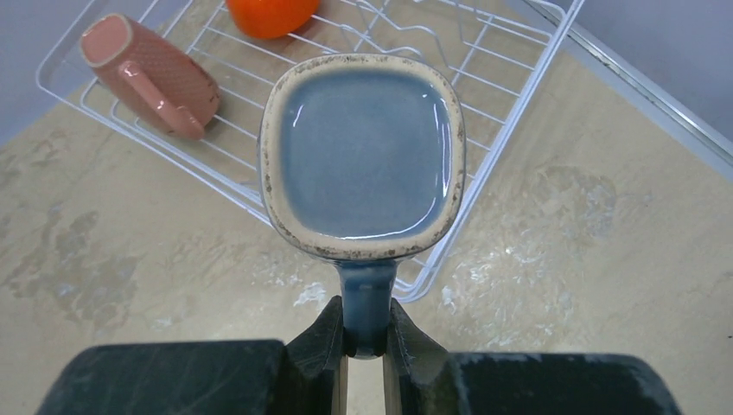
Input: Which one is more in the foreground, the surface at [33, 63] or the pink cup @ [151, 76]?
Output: the pink cup @ [151, 76]
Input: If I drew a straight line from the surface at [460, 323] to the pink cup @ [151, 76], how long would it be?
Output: 34.0 cm
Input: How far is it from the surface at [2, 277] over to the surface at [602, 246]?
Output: 63.4 cm
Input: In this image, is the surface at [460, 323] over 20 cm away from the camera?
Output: yes
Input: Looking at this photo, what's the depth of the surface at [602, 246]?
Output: 31.9 cm
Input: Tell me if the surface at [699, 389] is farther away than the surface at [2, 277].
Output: no
